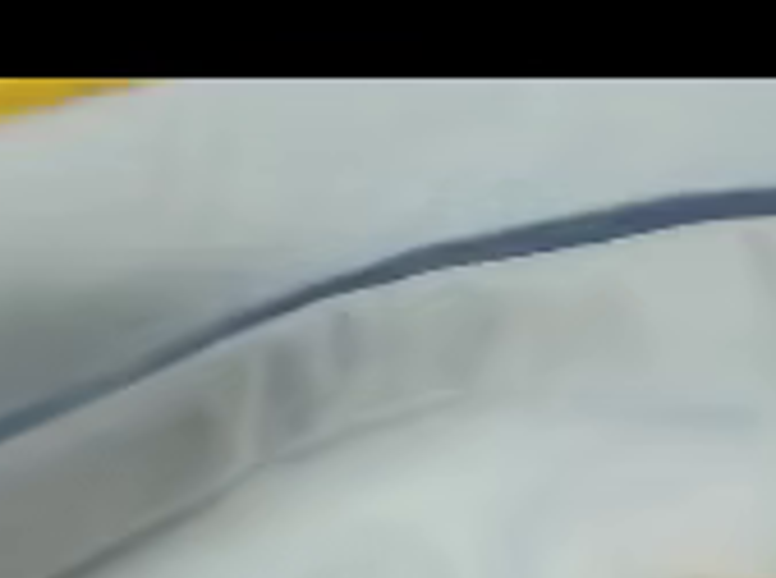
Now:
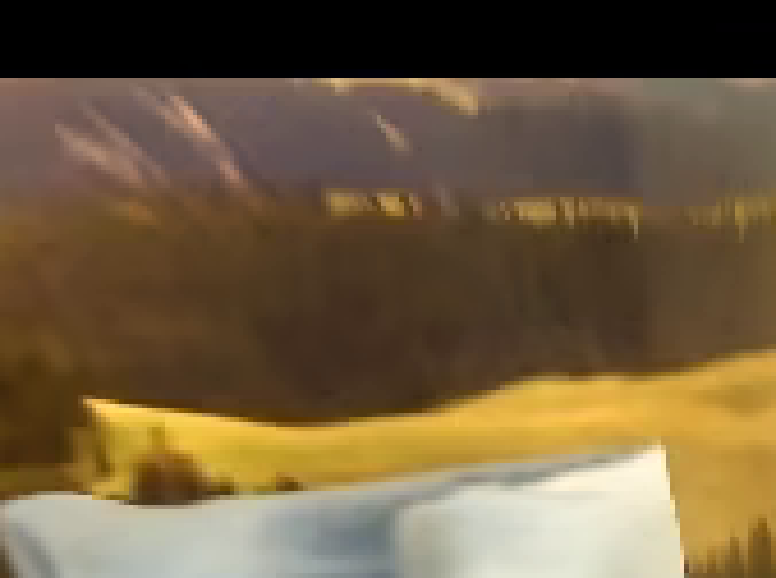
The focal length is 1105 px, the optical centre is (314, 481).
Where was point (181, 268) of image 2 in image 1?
out of view
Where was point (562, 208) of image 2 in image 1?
out of view
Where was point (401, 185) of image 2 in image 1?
out of view
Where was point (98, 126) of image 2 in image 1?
out of view
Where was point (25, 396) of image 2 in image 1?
out of view
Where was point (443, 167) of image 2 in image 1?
out of view
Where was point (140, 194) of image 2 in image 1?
out of view
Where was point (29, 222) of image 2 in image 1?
out of view
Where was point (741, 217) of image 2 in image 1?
out of view
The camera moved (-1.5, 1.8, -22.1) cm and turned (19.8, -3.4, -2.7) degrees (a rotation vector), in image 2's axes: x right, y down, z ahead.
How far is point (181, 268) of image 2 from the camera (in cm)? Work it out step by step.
Match in image 1: out of view, so can't triangulate
Depth by eye ≈ 43.3 cm
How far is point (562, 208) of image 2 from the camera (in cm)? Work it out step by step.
Match in image 1: out of view, so can't triangulate
Depth by eye ≈ 55.3 cm
